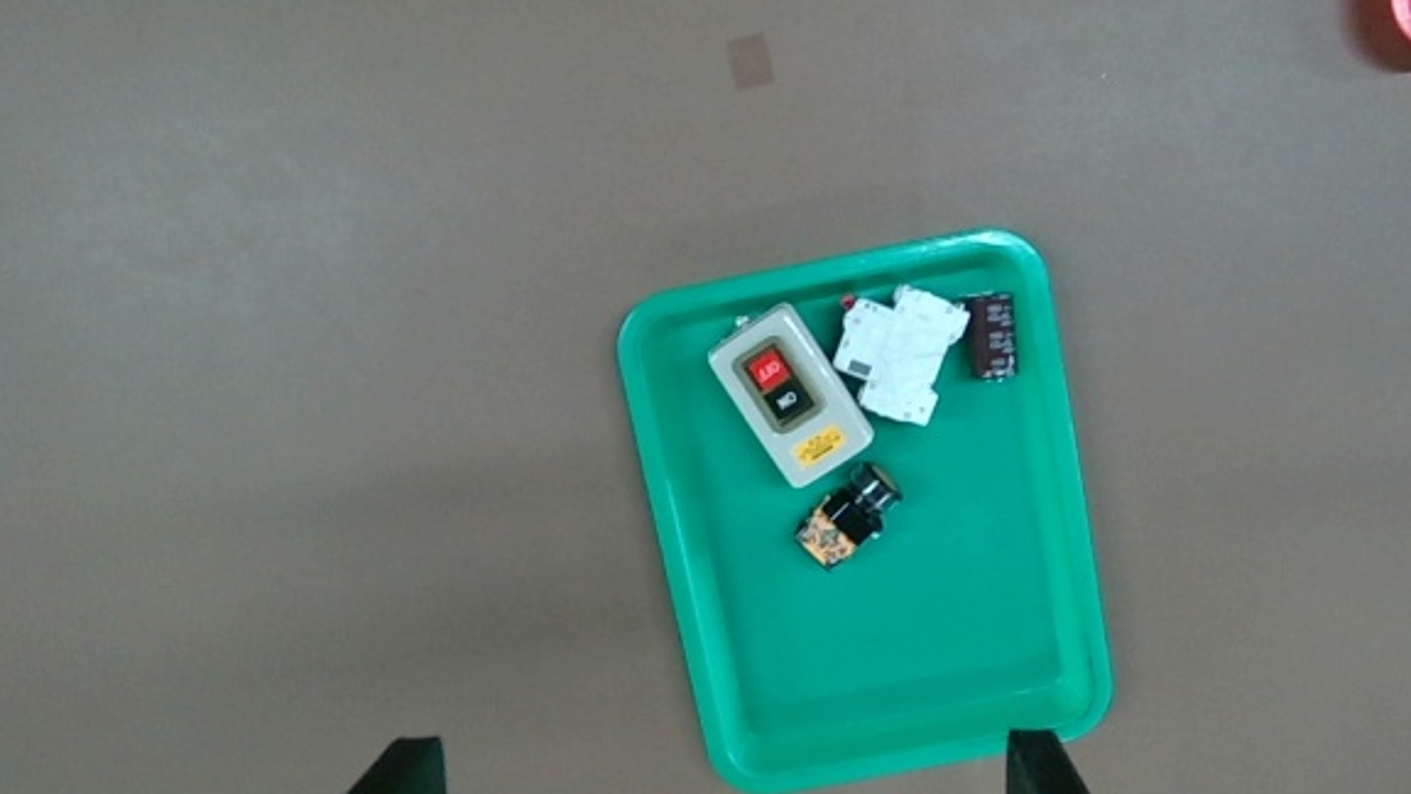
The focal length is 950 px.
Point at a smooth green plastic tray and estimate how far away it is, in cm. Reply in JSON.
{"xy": [956, 638], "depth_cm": 62.2}
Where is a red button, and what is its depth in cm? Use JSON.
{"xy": [765, 368], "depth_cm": 54.9}
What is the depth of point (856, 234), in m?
0.59
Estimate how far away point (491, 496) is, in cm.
61.3
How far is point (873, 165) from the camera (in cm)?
58.0
